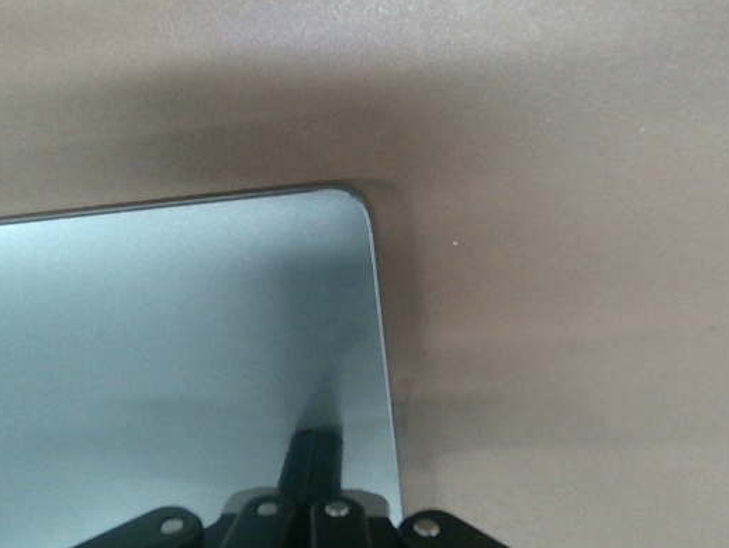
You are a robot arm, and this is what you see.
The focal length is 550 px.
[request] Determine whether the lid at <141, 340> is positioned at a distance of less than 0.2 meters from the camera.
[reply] Yes.
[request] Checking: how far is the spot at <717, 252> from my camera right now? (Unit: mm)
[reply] Around 148 millimeters.
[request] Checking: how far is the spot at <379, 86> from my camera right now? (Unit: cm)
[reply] Around 13.4 centimeters.
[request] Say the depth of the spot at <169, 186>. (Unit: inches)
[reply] Around 5.7 inches.
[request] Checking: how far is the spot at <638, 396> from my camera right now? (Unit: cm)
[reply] Around 16.5 centimeters.
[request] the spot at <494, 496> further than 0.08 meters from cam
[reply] Yes.
